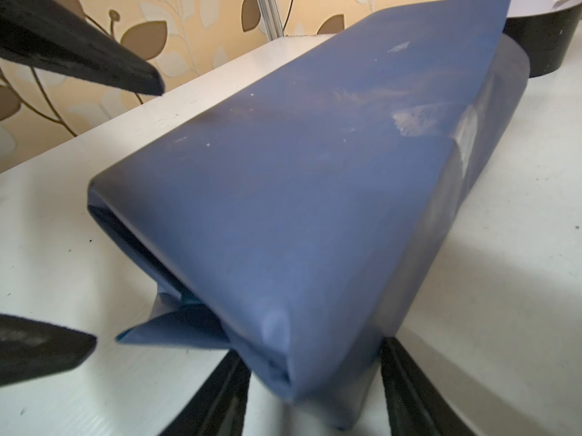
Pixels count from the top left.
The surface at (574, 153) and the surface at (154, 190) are 9.7 inches apart.
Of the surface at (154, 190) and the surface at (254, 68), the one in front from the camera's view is the surface at (154, 190).
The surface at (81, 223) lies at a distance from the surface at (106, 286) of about 4.3 inches.
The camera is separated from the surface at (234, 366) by 3.1 inches.
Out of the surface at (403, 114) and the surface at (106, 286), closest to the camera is the surface at (403, 114).
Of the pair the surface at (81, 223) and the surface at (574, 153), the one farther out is the surface at (81, 223).
